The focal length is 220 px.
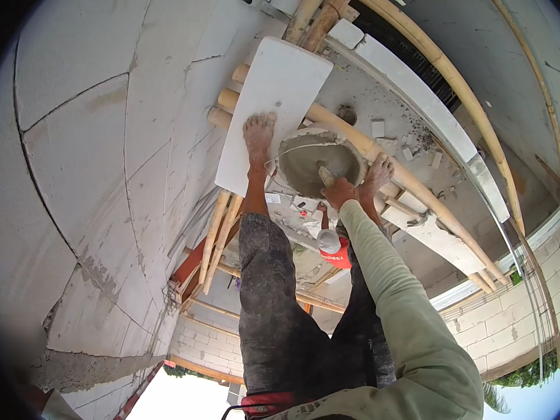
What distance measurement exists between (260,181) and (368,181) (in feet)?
1.27

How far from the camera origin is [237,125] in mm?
630

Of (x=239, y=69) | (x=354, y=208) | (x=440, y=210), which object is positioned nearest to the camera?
(x=354, y=208)

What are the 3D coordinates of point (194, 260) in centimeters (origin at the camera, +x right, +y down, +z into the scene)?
(-72.8, 42.2, 167.1)

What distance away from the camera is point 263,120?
0.59 m

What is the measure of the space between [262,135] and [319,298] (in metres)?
1.82

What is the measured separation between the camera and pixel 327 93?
220.3 cm

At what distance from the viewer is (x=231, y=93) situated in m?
0.70

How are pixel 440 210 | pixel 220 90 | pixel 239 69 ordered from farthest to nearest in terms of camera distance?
pixel 440 210 > pixel 220 90 > pixel 239 69

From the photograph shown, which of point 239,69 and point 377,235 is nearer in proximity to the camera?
point 377,235

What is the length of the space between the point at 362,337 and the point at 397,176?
1.878ft

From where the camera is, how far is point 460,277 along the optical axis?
6.124 feet

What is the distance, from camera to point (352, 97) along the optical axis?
2.12 metres

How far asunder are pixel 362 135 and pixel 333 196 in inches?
11.93

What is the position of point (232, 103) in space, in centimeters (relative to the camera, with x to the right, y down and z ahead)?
(-18.5, -39.8, 72.6)

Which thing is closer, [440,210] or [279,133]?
[279,133]

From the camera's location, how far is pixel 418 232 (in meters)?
0.86

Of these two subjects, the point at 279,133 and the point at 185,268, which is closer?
the point at 279,133

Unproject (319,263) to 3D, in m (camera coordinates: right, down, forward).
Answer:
(0.810, 1.090, 4.262)

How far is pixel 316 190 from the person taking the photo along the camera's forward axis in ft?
2.20

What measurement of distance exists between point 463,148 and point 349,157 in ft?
1.53

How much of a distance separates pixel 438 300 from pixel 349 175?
1802mm

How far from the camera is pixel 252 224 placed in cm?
51.3
